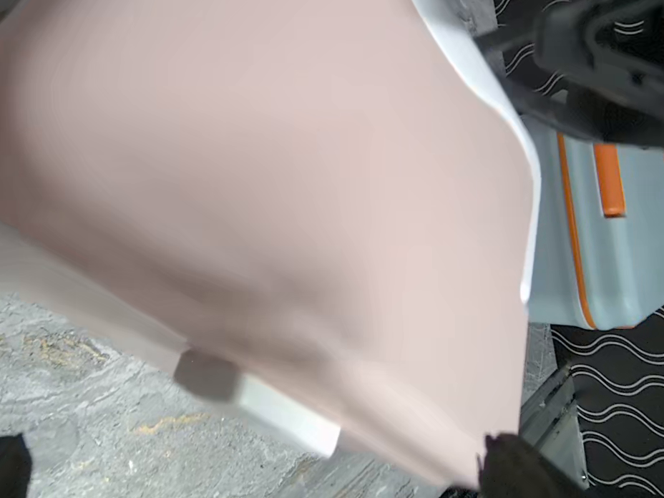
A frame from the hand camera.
Find out if the spot at (442, 61) is farther than 40cm from the camera
(yes/no)
no

How far back is the spot at (384, 111) relative to the spot at (266, 54), as seen by the camera? Roughly is fine.
Just about 4cm.

Please estimate how far the spot at (442, 61) lies from the spot at (384, 111). Roughly is fine.
Around 5cm.

Is the spot at (626, 398) set back farther from the camera than the spot at (623, 298)? (yes/no)
yes

How much distance separates the camera from the spot at (41, 101)? Roughly is fine.
7cm from the camera.

Estimate the camera's range to the spot at (660, 207). Roughly is fine.
Its depth is about 46cm.

